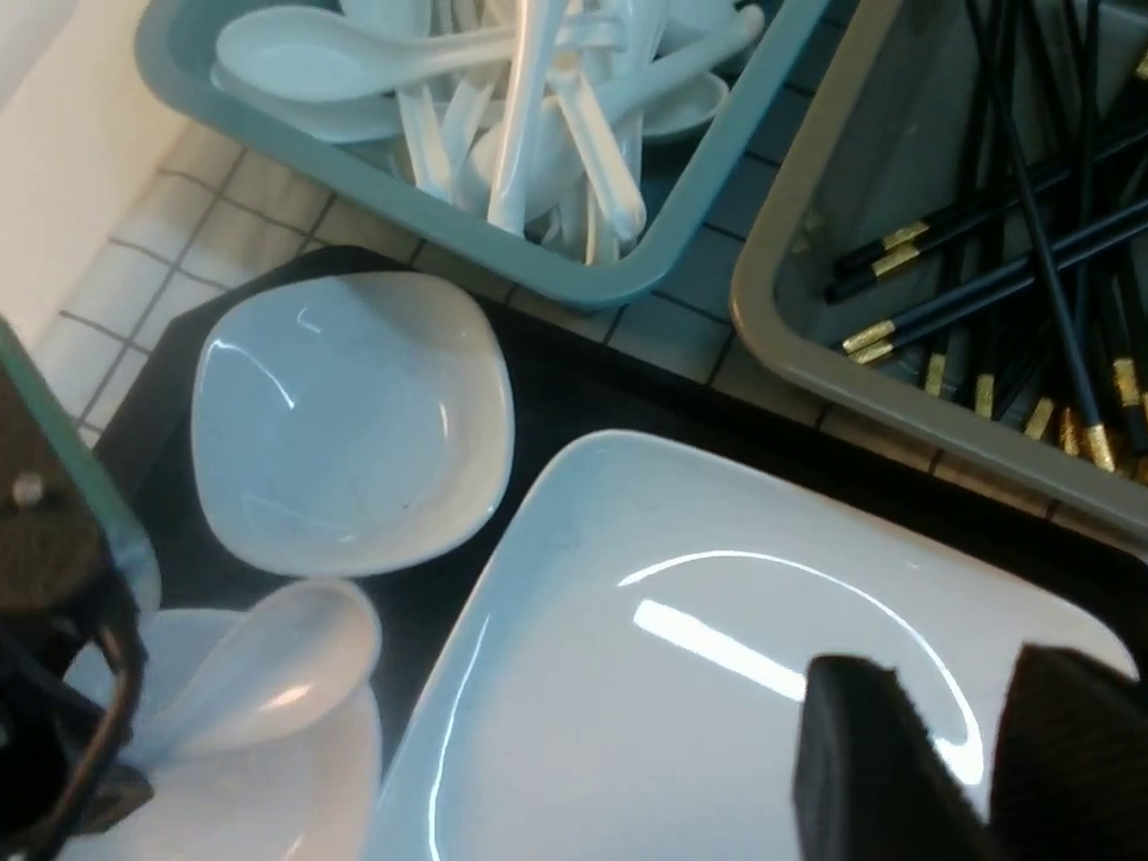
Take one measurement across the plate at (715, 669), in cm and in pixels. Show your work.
Actual size ≈ 24.4 cm
Edge pixels: (446, 645), (1127, 645)
Size in the image = 1127 - 446 = 681 px
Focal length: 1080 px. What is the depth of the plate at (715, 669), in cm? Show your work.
Depth = focal length · actual size / size in the image = 1080 · 24.4 / 681 = 38.7 cm
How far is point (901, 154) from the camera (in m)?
0.473
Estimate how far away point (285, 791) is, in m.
0.404
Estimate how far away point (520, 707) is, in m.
0.410
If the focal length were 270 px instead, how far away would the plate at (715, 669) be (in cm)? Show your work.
Depth = focal length · actual size / size in the image = 270 · 24.4 / 681 = 9.7 cm
